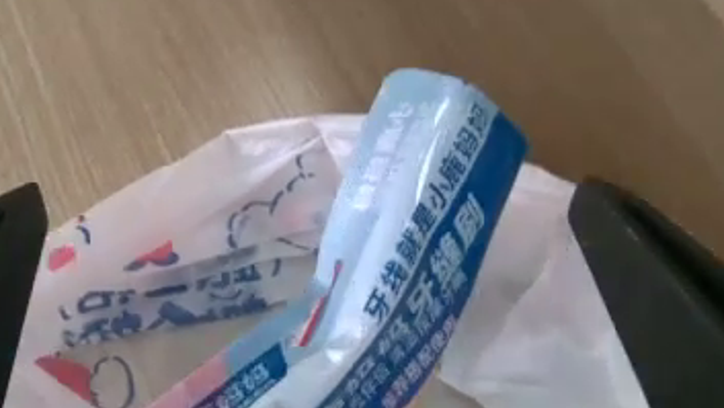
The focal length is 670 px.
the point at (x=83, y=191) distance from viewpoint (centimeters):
32.5
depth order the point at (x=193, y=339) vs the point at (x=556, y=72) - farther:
point at (x=556, y=72)
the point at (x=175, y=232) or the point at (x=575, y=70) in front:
point at (x=175, y=232)
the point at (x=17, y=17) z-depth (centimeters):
35.7
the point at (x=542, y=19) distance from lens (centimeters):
36.3
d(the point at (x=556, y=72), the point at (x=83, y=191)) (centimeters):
24.5
